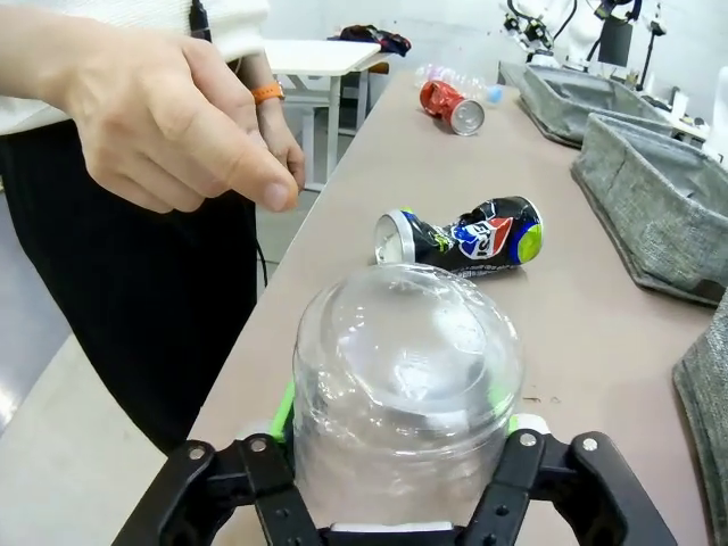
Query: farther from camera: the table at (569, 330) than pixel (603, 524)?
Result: Yep.
